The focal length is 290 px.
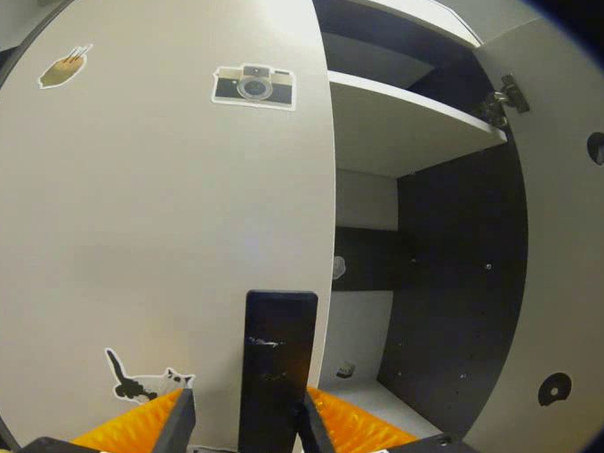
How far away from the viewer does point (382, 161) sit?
0.430 meters

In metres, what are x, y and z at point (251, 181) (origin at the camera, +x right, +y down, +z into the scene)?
(-0.026, -0.028, 0.149)

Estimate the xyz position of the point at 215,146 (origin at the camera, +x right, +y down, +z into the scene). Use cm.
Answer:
(-4.5, -5.1, 14.6)

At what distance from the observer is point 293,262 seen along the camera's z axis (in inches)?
5.95

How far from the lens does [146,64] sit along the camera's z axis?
13.9 centimetres

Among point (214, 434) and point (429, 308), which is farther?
point (429, 308)

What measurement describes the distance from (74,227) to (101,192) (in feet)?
0.091

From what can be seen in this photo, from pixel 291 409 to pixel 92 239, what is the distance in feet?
0.477

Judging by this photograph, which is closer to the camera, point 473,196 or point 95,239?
point 95,239

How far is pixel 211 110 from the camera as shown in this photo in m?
0.147

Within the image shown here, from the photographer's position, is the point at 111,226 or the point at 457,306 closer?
the point at 111,226

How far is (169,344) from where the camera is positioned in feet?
0.427

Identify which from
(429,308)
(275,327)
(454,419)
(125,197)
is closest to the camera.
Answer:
(275,327)

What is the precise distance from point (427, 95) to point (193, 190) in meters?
0.431

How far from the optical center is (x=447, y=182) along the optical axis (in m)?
0.381

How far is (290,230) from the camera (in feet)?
0.500

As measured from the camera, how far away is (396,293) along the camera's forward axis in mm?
498

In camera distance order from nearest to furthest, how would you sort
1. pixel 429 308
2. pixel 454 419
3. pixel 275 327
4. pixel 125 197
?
pixel 275 327
pixel 125 197
pixel 454 419
pixel 429 308

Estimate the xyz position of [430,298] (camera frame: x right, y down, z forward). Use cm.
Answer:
(20.5, 11.8, 40.2)

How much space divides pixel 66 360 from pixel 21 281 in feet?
0.211

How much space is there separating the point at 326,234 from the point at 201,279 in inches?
2.87

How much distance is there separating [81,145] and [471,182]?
411 mm

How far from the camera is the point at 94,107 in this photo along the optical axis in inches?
5.02
